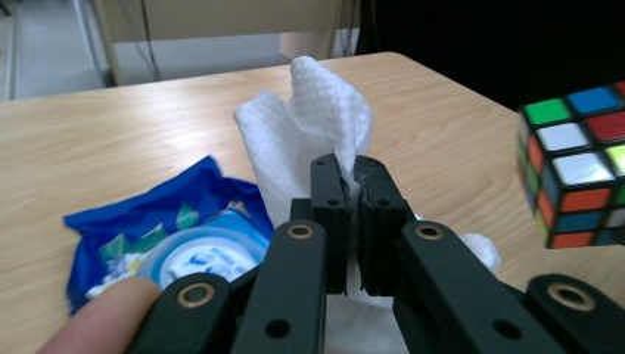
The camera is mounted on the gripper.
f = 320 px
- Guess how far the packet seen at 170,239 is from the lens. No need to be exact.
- 20cm.
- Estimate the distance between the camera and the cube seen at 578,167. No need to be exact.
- 14cm.
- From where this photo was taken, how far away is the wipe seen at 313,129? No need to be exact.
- 12cm.
